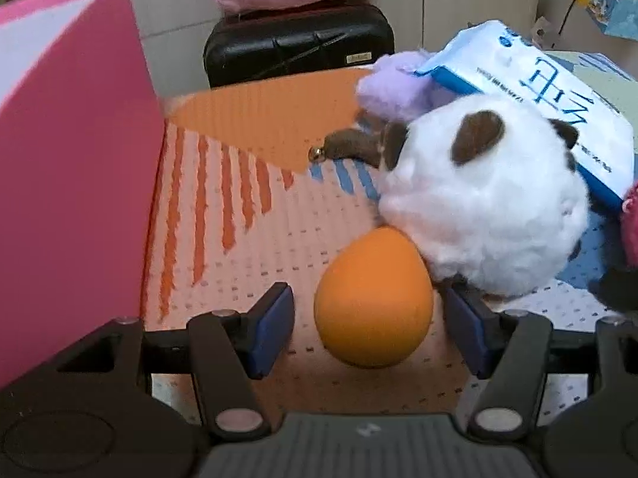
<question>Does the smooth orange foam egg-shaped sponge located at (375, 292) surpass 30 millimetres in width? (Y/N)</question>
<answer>Y</answer>
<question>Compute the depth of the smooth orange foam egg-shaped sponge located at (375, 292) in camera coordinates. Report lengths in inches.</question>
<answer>5.2 inches</answer>
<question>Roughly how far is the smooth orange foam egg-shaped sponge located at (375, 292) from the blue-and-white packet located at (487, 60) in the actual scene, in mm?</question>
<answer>133 millimetres</answer>
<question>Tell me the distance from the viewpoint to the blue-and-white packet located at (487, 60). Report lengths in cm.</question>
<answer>20.6 centimetres</answer>
